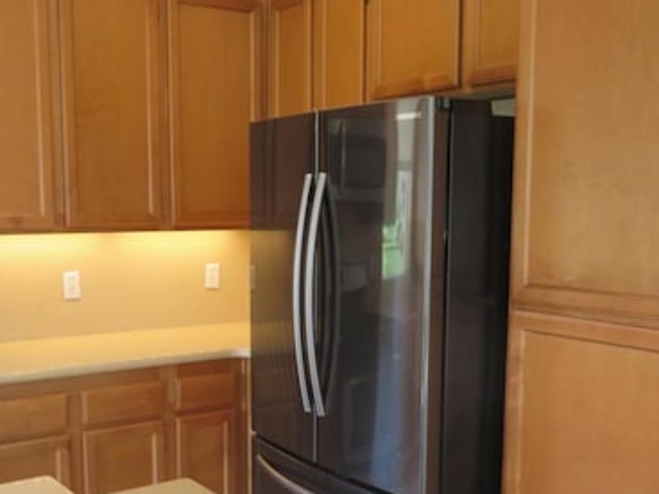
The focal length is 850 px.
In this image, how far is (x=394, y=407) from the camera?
2.19 m

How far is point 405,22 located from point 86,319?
1673 millimetres

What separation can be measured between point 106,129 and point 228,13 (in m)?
0.70

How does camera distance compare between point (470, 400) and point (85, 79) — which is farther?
point (85, 79)

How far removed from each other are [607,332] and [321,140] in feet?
3.06

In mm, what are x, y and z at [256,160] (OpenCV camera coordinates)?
(-229, -270, 2682)

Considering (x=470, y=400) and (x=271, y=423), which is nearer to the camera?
(x=470, y=400)

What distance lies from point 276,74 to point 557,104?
162 centimetres

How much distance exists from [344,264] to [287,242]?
27 centimetres

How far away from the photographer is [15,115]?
113 inches

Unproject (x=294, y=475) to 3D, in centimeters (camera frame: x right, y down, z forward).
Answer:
(-11, 70, 256)

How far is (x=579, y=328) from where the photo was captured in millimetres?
1989

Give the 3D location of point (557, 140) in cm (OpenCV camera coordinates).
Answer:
(53, -25, 204)

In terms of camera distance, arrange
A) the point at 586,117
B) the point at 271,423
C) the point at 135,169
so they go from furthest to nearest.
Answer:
1. the point at 135,169
2. the point at 271,423
3. the point at 586,117

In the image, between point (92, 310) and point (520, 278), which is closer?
point (520, 278)

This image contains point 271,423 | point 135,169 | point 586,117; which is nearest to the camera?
point 586,117

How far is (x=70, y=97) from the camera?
298 centimetres

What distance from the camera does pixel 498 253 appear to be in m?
2.23

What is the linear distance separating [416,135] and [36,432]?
1.58 meters

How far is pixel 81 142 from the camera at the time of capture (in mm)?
3011

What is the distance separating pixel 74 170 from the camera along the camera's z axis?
299 centimetres

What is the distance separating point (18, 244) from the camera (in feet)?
10.4

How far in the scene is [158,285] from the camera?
354 centimetres
